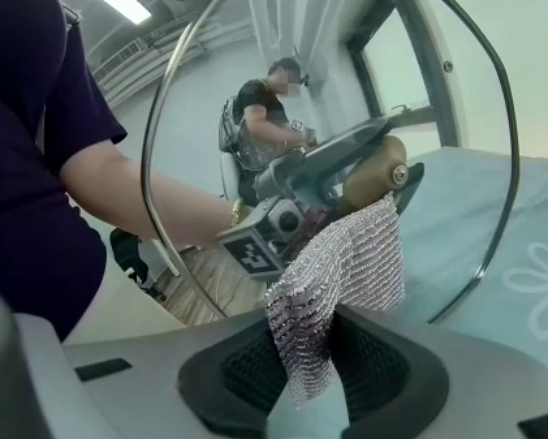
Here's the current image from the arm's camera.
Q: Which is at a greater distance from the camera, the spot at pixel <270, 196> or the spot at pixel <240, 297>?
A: spot at pixel <240, 297>
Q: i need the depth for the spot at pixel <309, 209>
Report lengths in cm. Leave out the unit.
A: 18.9
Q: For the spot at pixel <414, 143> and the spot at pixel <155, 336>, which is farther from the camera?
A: spot at pixel <414, 143>
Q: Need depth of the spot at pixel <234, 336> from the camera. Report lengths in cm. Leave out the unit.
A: 7.3
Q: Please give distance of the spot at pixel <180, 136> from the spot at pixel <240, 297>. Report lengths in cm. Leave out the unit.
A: 252.8
